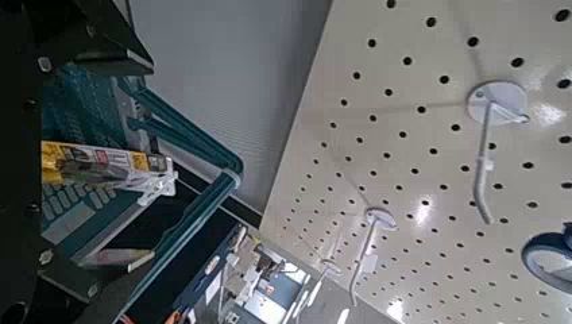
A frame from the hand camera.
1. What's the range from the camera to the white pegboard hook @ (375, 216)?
332 millimetres
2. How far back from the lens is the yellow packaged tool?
284 millimetres
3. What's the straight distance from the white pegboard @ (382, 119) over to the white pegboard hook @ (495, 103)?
81 millimetres
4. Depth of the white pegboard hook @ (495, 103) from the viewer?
196 millimetres
